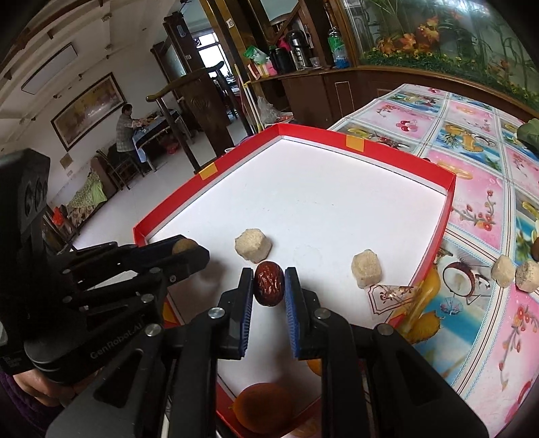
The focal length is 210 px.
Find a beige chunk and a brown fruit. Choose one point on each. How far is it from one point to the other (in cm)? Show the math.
Beige chunk: at (366, 265), depth ≈ 12.8 cm
Brown fruit: at (268, 274), depth ≈ 11.6 cm
Difference across the image ≈ 6.6 cm
Depth difference = 12.8 - 11.6 = 1.2 cm
Straight-line distance = sqrt(difference across the image^2 + depth difference^2) = sqrt(6.6^2 + 1.2^2) = 6.7 cm
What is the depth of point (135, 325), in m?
0.072
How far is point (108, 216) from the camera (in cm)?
262.7
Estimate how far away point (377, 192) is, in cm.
18.3
